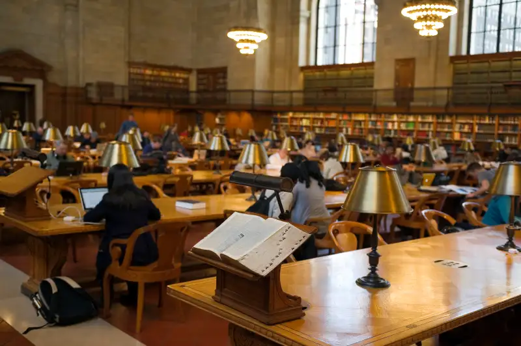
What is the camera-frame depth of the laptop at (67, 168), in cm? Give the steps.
Opposite edges: (56, 170), (82, 169)
Actual size parallel to the image plane ≈ 32.0 cm
Apparent size = √((82 − 56)² + (170 − 169)²) = 26 px
Focal length ≈ 590 px
Distance from the camera = focal length × actual size ÷ apparent size = 590 × 32.0 ÷ 26 = 726.2 cm
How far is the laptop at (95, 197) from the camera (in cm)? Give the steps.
Opposite edges: (78, 191), (107, 191)
Actual size parallel to the image plane ≈ 23.7 cm
Apparent size = 107 − 78 = 29 px
Distance from the camera = focal length × actual size ÷ apparent size = 590 × 23.7 ÷ 29 = 482.2 cm
